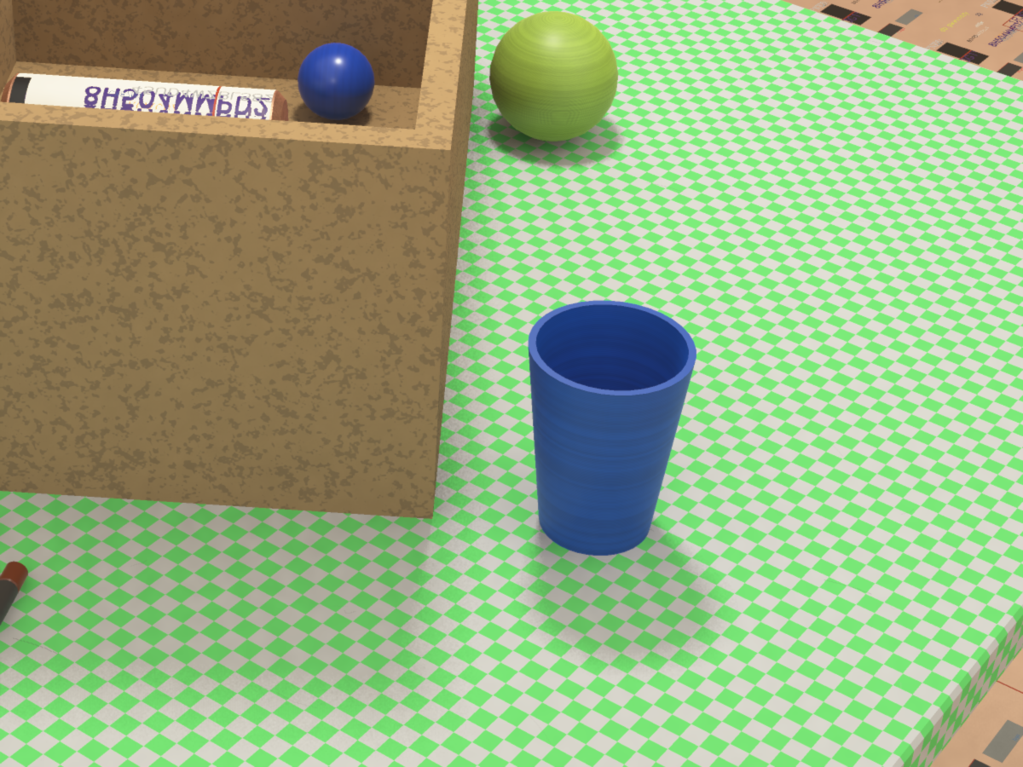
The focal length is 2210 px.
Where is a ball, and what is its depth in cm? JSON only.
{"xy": [336, 81], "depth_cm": 113.1}
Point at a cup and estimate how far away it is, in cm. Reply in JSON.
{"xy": [604, 429], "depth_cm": 83.6}
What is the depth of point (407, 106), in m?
1.17
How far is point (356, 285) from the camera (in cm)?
83.1
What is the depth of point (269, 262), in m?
0.83
